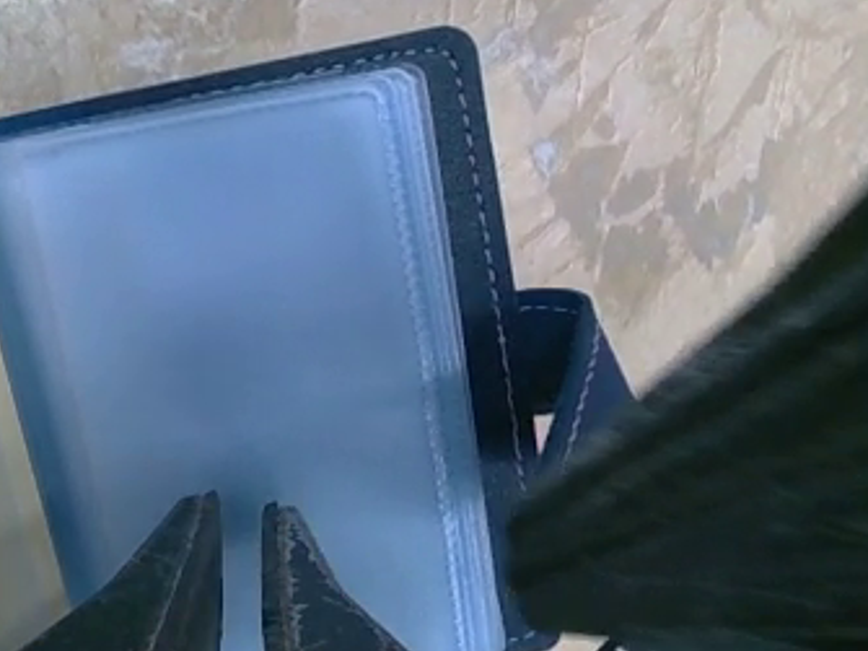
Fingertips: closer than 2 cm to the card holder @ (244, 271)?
Nope.
